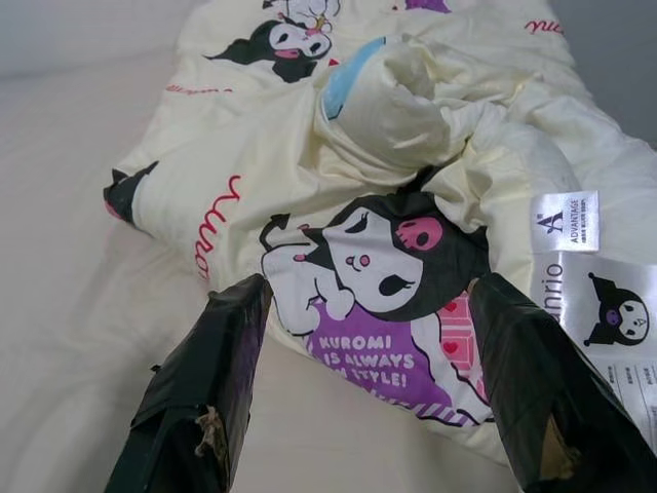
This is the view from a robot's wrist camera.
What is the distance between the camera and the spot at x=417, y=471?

300 mm

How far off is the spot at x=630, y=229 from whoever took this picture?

234 mm

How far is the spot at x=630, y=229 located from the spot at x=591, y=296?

48 mm

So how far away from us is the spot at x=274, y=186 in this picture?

383 mm

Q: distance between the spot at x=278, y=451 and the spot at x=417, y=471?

106 mm

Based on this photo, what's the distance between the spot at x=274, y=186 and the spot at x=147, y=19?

679 mm

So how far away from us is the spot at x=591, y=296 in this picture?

223 mm

